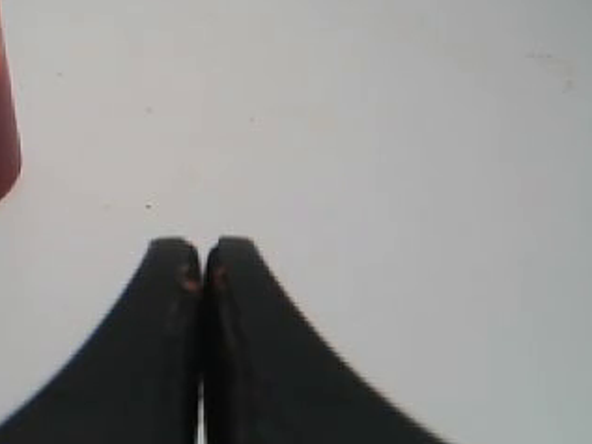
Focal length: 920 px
please estimate depth for point 84,437
(in inches) Tell me briefly.
It's 2.8 inches away.
Which is the more faraway one, point 424,407 or point 523,206? Tell me briefly.
Farther: point 523,206
Which is farther out, point 583,161 or point 182,25? Tell me briefly.
It would be point 182,25.
If I'm looking through this camera, how far away is point 363,45? (in inches) Tell me briefly.
That's 20.3 inches.
Find the depth of point 174,204. (in inches) Tell me briefly.
Somewhere near 16.0 inches.
